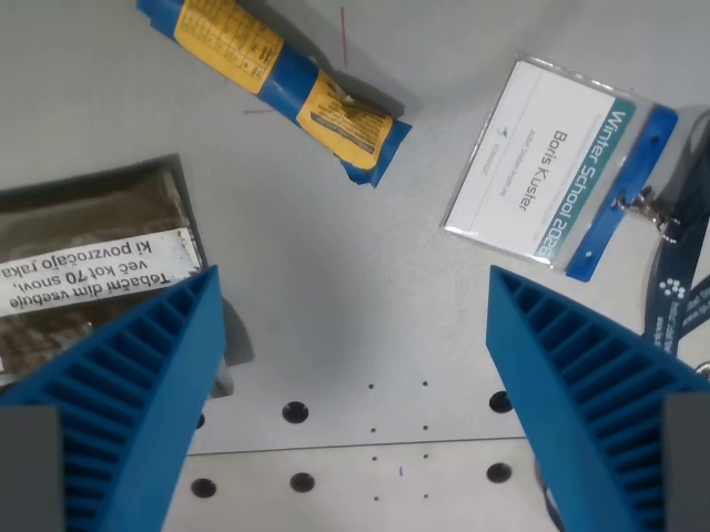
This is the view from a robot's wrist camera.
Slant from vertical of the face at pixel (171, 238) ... 85 deg
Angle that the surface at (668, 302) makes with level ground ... 22 deg
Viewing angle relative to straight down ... 24 deg
